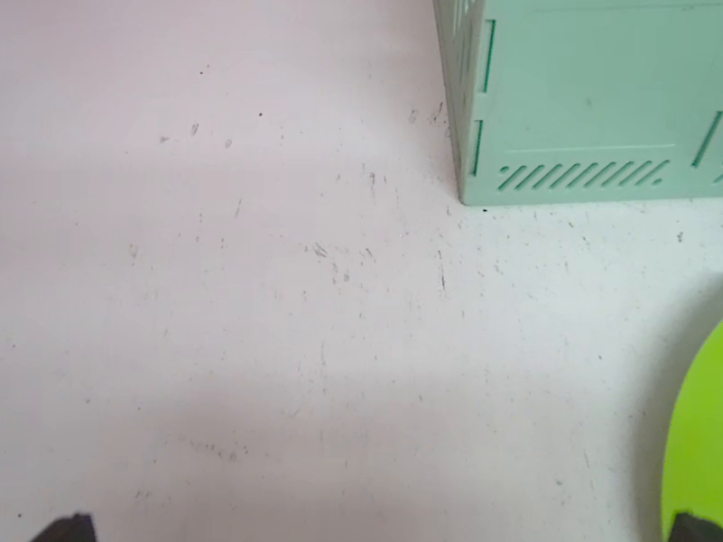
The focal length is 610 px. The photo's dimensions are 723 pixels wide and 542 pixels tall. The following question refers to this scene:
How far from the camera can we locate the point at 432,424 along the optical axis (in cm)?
18.5

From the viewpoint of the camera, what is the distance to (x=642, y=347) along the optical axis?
193 mm

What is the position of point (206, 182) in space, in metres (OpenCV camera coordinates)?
(-0.062, -0.034, 0.243)

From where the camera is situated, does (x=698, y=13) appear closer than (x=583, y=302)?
Yes

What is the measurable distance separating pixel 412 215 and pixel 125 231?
0.11 meters

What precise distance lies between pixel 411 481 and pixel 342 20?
218mm

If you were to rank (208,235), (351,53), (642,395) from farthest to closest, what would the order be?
(351,53)
(208,235)
(642,395)

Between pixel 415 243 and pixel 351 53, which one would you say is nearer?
pixel 415 243

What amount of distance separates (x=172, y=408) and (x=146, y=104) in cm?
14.3

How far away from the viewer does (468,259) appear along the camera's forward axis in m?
0.21

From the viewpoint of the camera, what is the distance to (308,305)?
0.21 meters

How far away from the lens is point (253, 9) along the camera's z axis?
1.027ft

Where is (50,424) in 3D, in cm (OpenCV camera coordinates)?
(-9.4, 4.3, 19.2)

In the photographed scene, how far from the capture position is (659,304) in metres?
0.20

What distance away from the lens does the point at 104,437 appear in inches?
7.42

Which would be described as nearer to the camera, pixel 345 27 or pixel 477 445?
pixel 477 445

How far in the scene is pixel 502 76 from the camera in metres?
0.18

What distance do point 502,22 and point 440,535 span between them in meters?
0.13

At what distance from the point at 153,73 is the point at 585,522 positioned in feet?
0.82

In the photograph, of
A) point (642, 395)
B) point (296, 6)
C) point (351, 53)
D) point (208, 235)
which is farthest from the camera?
point (296, 6)

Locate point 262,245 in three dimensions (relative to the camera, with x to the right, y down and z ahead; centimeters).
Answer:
(-3.6, -1.0, 22.4)

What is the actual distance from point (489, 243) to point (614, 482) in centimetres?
8.2

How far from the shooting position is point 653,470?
6.87 inches
